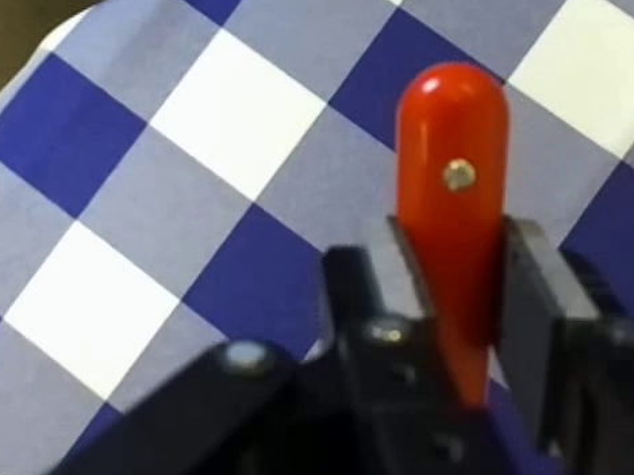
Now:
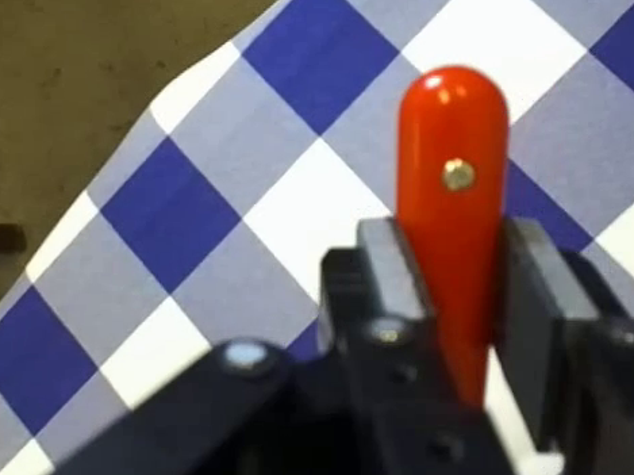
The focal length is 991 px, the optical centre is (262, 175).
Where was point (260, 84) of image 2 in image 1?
[2, 172]
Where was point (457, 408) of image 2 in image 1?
on the gripper
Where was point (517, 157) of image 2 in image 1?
[277, 213]
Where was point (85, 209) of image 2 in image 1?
out of view
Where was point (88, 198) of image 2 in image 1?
out of view
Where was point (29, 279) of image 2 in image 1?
out of view
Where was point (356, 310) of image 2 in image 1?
on the gripper
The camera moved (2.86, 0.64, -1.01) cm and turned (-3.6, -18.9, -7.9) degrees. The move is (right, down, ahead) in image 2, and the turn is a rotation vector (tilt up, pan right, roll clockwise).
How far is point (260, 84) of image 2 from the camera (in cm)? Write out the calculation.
Match in image 1: (2, 172)
Lens distortion: small
Without the rotation = (2, 172) rotated by (3.6, 18.9, 7.9) degrees = (341, 98)
Parallax in x = 341 − 260 = 81 px
Pixels from centre = 341 − 262 = 79 px
Depth = (focal length × move right − pixels from centre × move ahead) ÷ parallax = (991 × 2.86 − 79 × (-1.01)) ÷ 81 = (2834.26 − (-79.79)) ÷ 81 = 2914.05 ÷ 81 = 36.0 cm
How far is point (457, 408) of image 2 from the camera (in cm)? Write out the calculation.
Match in image 1: it moves with the camera, so can't triangulate
Depth ≈ 10.5 cm
